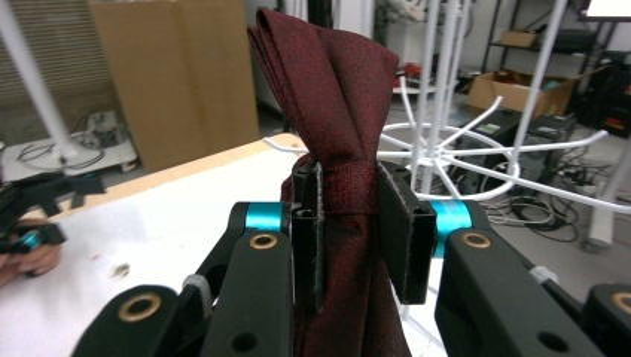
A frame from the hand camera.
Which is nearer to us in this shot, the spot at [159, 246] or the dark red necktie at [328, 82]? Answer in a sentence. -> Of the two, the spot at [159, 246] and the dark red necktie at [328, 82], the one nearest the camera is the dark red necktie at [328, 82].
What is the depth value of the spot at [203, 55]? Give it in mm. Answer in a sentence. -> Relative to the camera, the spot at [203, 55] sits at a depth of 1857 millimeters.
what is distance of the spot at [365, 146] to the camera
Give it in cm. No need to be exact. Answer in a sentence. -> The distance from the camera to the spot at [365, 146] is 11 centimeters.
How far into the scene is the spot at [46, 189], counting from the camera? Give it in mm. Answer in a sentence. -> The z-distance from the camera to the spot at [46, 189] is 382 millimeters.
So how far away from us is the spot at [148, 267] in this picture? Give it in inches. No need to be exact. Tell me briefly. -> The depth of the spot at [148, 267] is 16 inches.
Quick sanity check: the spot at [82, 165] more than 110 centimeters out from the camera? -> yes
